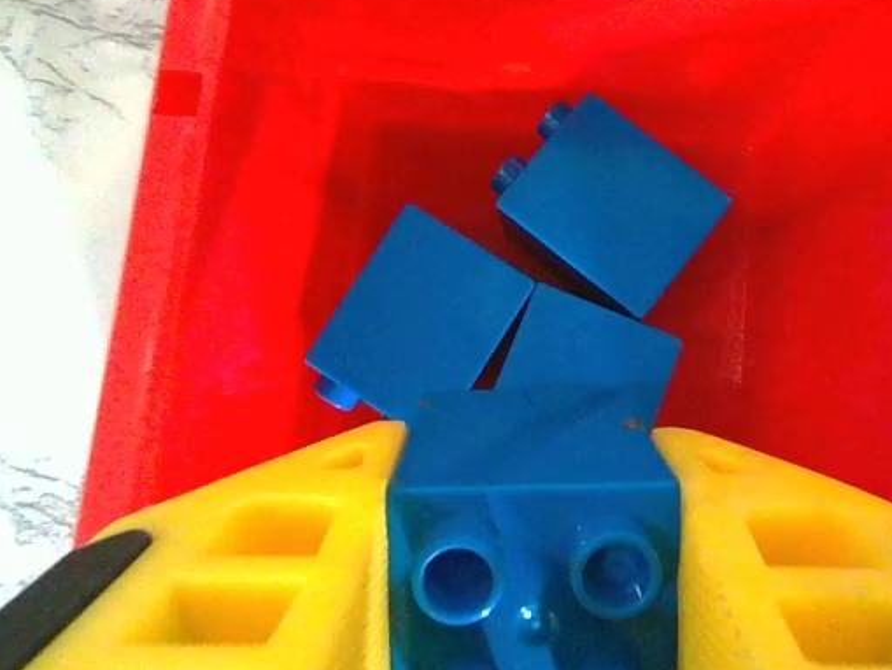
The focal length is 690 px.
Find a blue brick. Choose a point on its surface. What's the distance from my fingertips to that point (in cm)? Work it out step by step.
Where the fingertips would meet: at (535, 465), depth ≈ 9.5 cm
Blue brick: at (572, 342), depth ≈ 13.6 cm
Ahead = object depth - fingertip depth = 13.6 - 9.5 = 4.1 cm
Right of the fingertips ≈ 0.8 cm
Down from the fingertips ≈ -1.2 cm
Total distance = √(ahead² + right² + down²) = √(4.1² + 0.8² + (-1.2)²) = 4.3 cm
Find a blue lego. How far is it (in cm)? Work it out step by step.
Pixel: (603, 202)
Edges: (538, 151), (685, 265)
Span in the image = √((685 - 538)² + (265 - 151)²) = 186 px
Real span ≈ 3.8 cm
Depth = focal length × real span / span in the image = 690 × 3.8 / 186 = 14.1 cm
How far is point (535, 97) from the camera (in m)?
0.150
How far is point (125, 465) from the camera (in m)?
0.092
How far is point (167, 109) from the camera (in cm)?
9.9
